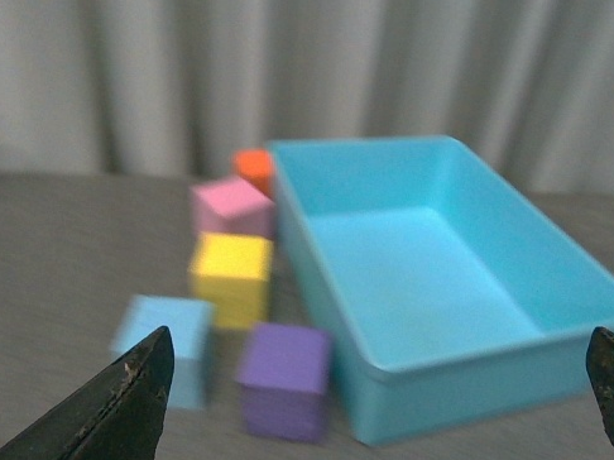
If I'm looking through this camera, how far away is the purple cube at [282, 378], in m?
It's about 0.34 metres away.
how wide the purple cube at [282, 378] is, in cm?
6 centimetres, roughly.
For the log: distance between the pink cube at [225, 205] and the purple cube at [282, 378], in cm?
Somewhere around 22 centimetres.
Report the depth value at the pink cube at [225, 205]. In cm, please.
It's about 51 centimetres away.
